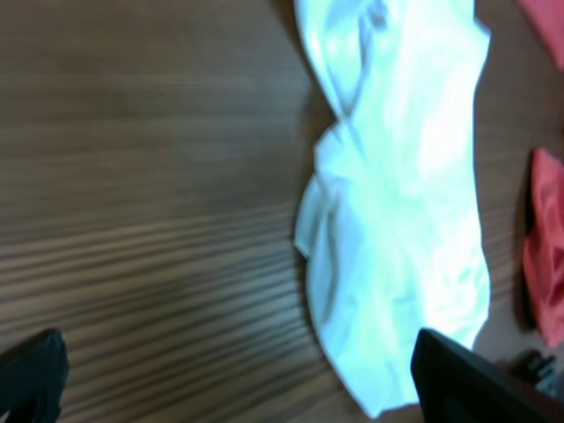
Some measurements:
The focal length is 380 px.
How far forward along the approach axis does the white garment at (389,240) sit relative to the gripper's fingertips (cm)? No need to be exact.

Approximately 15 cm

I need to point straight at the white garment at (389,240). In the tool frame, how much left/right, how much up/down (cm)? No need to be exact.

Right: 10 cm and down: 6 cm

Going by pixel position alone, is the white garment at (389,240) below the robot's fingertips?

No

